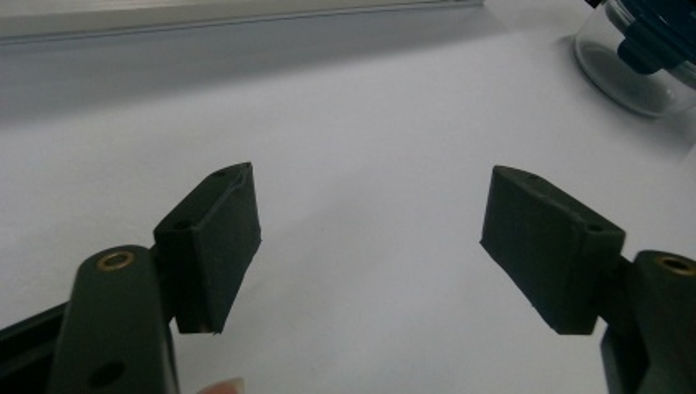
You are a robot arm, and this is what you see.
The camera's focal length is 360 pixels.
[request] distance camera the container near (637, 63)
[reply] Looks like 12.0 inches.
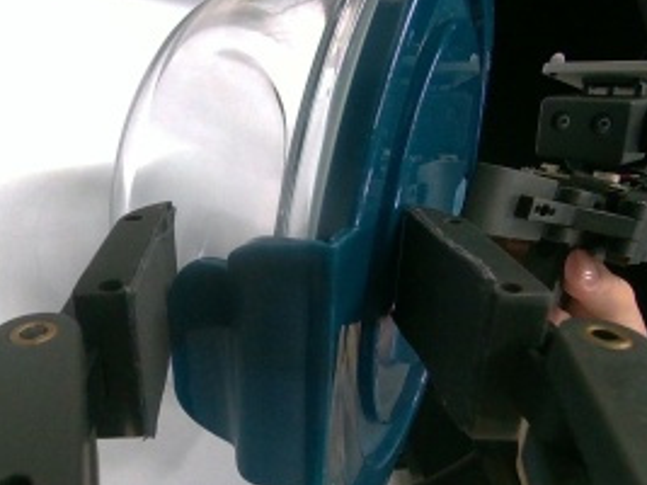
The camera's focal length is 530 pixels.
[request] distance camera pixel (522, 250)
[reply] Looks like 10.2 inches.
